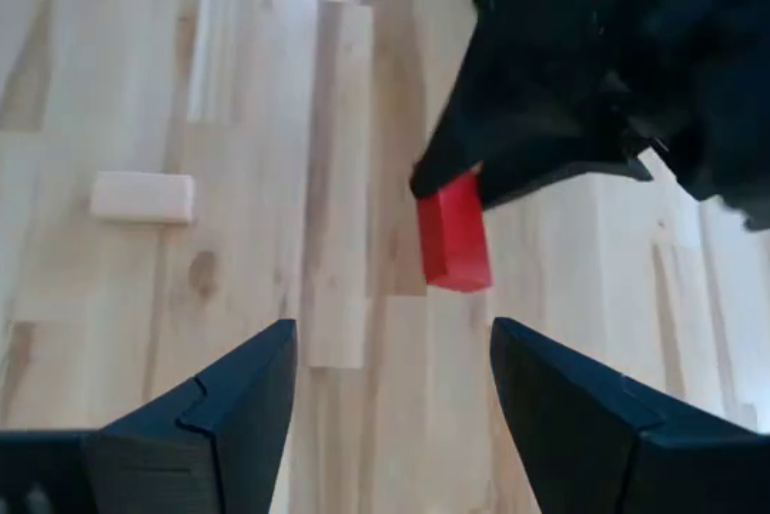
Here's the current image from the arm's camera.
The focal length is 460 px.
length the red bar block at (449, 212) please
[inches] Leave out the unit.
1.8

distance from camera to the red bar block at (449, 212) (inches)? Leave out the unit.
7.9

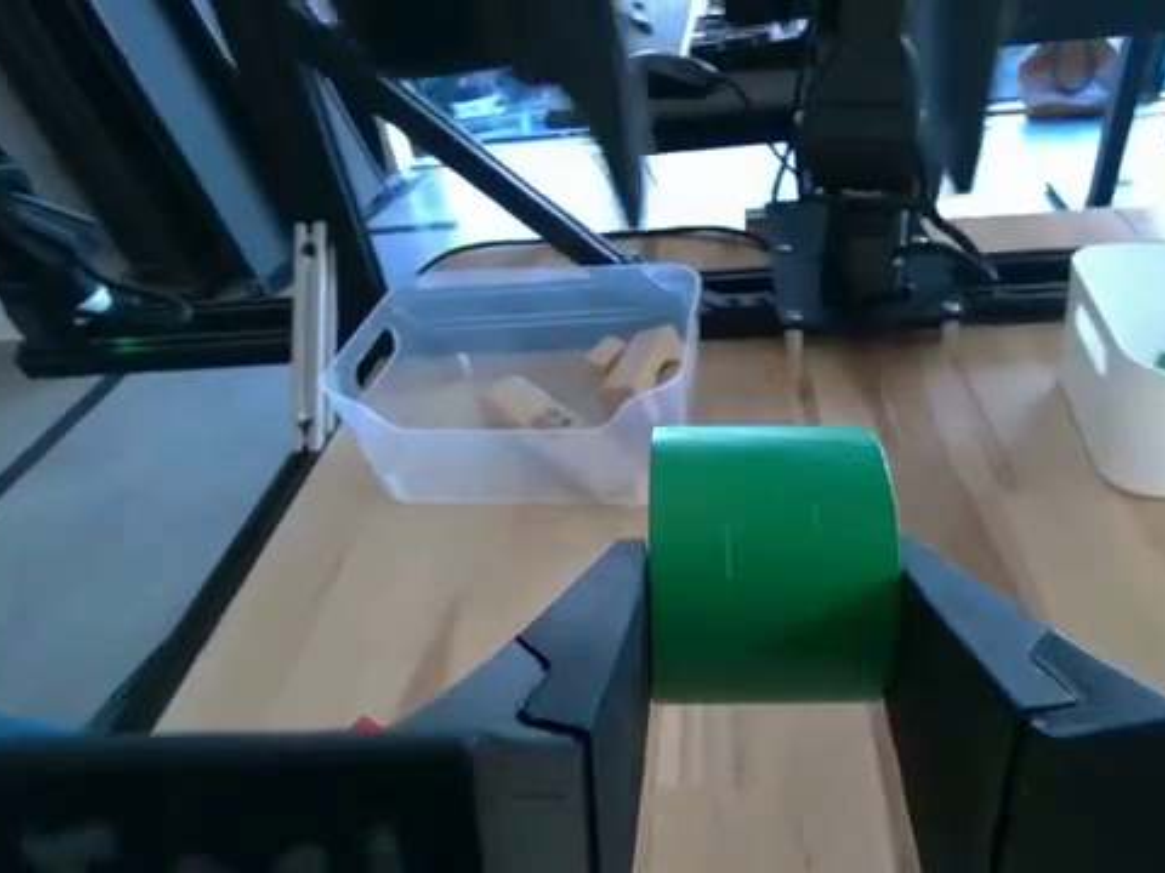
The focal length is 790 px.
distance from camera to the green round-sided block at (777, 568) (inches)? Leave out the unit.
3.7

